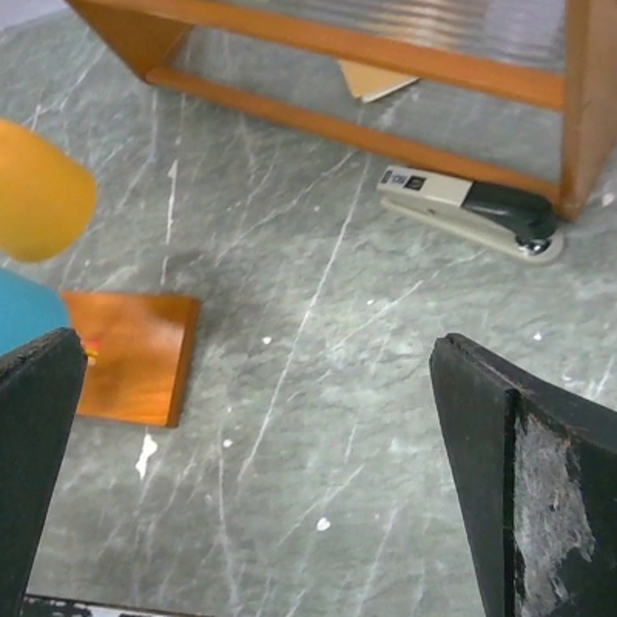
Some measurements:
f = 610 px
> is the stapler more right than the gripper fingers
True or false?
True.
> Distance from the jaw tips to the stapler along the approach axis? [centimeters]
24.7
